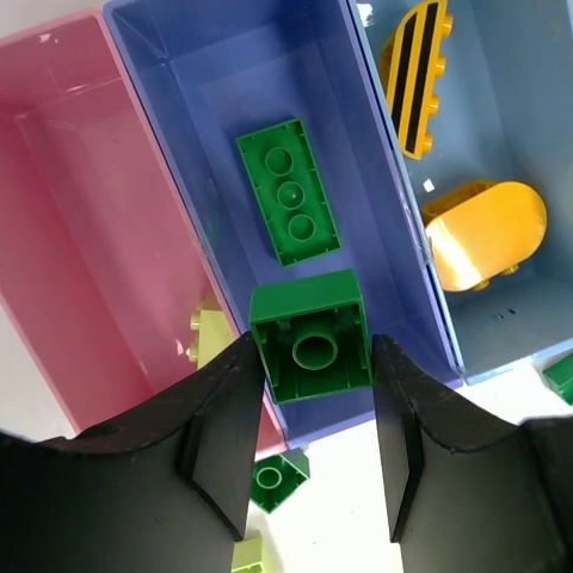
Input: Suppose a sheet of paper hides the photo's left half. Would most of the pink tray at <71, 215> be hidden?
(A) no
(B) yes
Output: B
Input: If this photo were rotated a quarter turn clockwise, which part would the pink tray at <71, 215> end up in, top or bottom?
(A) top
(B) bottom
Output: A
